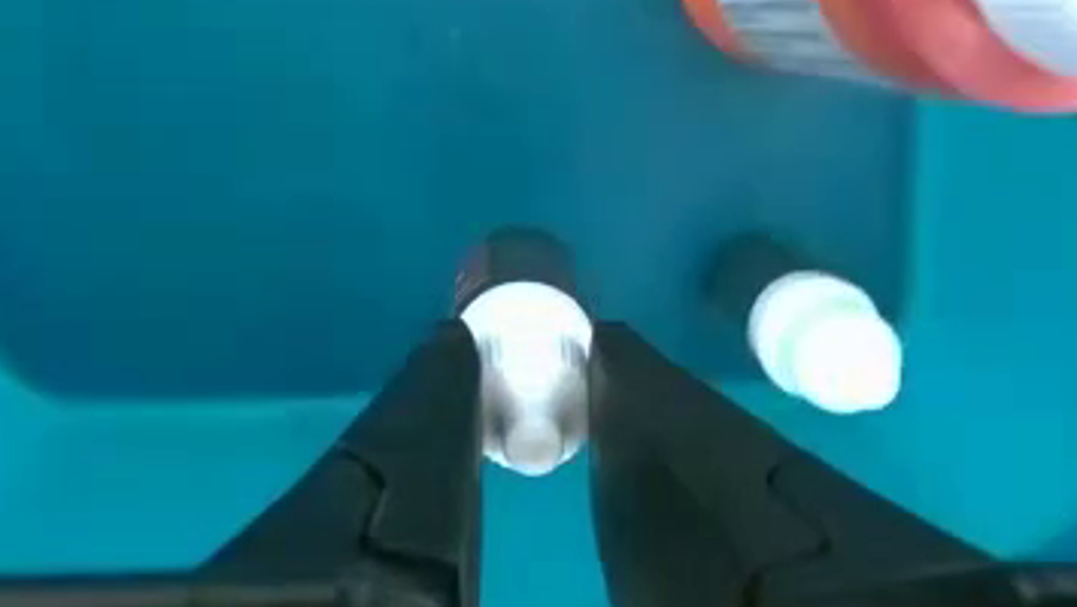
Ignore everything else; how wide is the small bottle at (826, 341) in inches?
0.7 inches
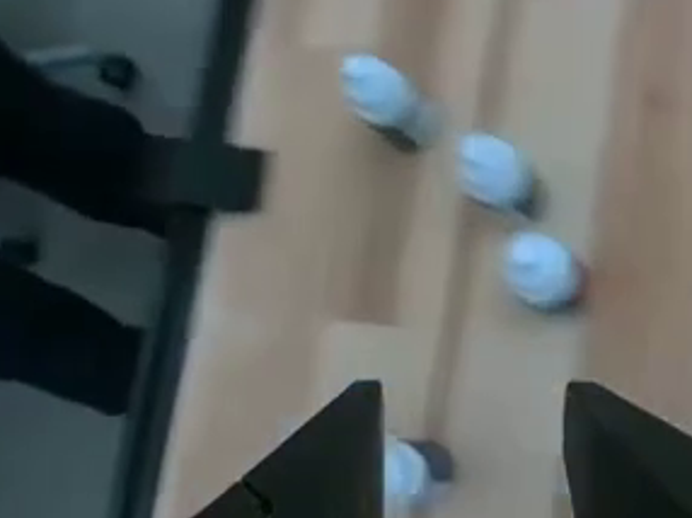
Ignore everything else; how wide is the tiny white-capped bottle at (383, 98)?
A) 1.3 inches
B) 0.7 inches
B
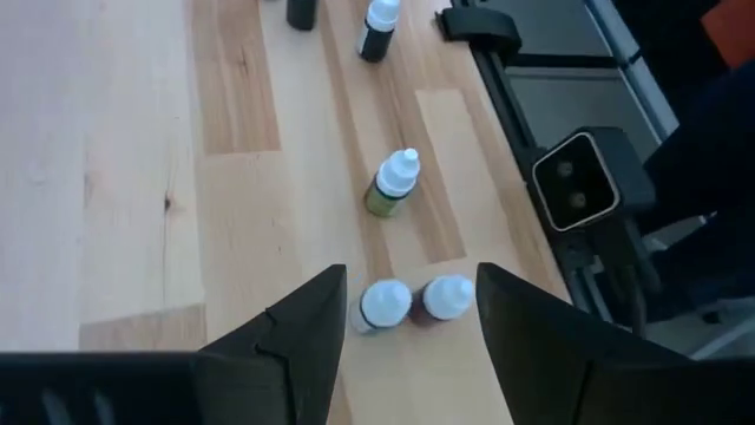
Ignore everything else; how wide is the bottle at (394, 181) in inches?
0.7 inches
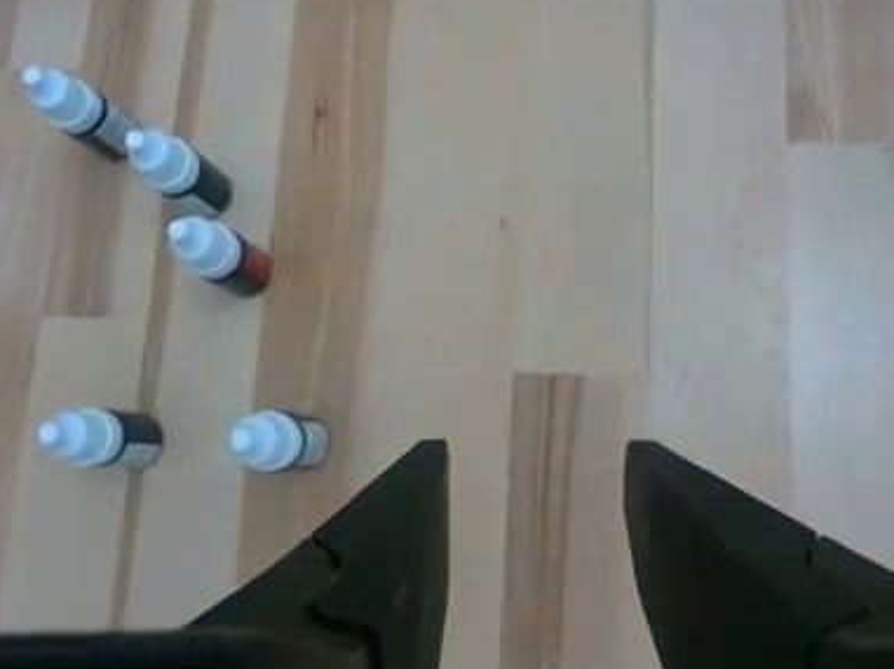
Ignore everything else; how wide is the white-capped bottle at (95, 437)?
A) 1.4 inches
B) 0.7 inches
B
